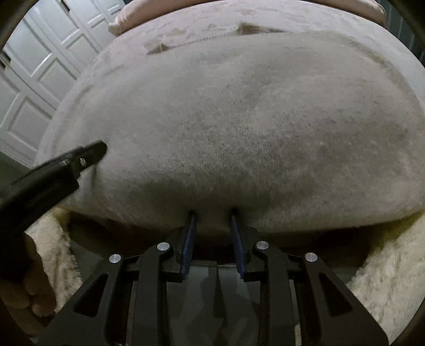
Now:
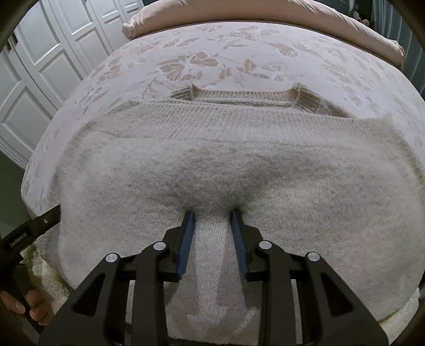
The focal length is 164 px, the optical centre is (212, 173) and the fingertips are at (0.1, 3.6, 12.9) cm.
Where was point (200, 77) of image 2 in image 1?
[172, 42]
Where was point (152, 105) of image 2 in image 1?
[134, 64]
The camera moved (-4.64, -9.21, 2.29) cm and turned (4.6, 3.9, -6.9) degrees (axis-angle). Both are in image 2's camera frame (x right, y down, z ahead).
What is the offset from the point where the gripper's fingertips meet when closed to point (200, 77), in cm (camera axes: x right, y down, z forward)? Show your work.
Same point in image 1: (172, 42)
Lens distortion: too large to triangulate
Depth ≈ 23.3 cm
Right of the camera ≈ -2.0 cm
Down from the camera ≈ -15.6 cm
Offset = (right, down, depth) - fingertips = (-2.0, -15.6, 23.3) - (0.1, 3.6, 12.9) = (-2.1, -19.2, 10.4) cm
Would closing now pinch that exact spot? no
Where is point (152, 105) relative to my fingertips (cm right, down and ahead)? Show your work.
Same point in image 1: (134, 64)
Lens distortion: too large to triangulate
Depth ≈ 18.0 cm
Right of the camera ≈ -7.5 cm
Down from the camera ≈ -8.4 cm
Offset = (right, down, depth) - fingertips = (-7.5, -8.4, 18.0) - (0.1, 3.6, 12.9) = (-7.6, -12.0, 5.1) cm
Would closing now pinch that exact spot? no
